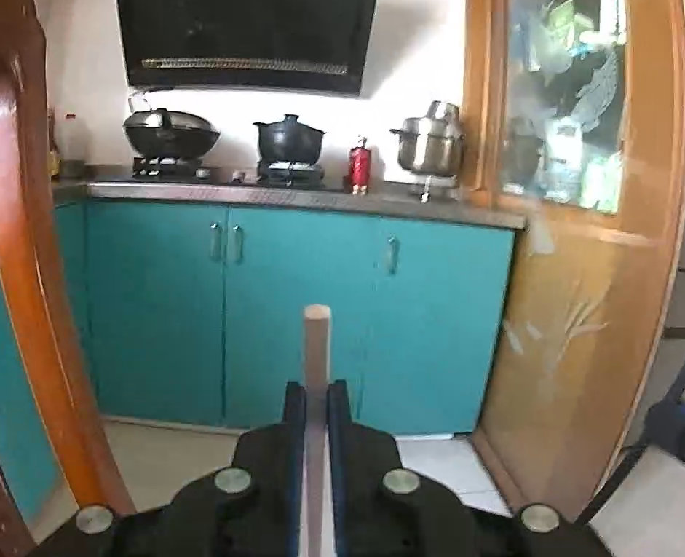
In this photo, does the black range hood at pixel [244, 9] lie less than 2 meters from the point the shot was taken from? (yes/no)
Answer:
yes
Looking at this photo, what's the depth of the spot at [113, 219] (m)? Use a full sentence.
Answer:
The spot at [113, 219] is at a depth of 1.13 meters.
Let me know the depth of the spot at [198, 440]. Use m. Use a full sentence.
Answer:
In camera coordinates, the spot at [198, 440] has a depth of 1.27 meters.
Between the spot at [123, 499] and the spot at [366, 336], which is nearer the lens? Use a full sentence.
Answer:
Of the spot at [366, 336] and the spot at [123, 499], nearest the camera position is the spot at [123, 499].
